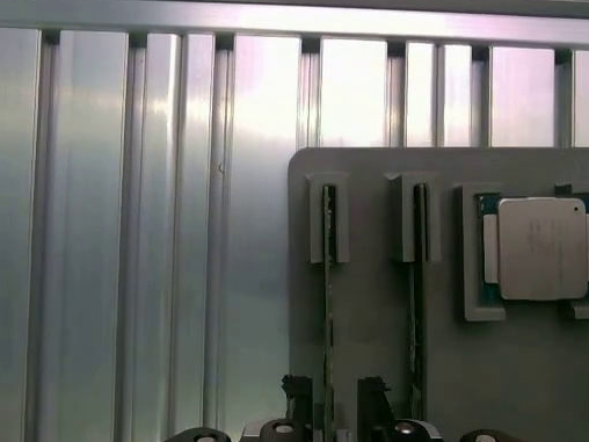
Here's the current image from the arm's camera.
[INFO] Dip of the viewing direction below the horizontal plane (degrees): 88 degrees
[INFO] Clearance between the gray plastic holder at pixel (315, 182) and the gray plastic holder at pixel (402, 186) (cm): 1.9 centimetres
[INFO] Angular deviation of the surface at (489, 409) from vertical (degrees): 89 degrees
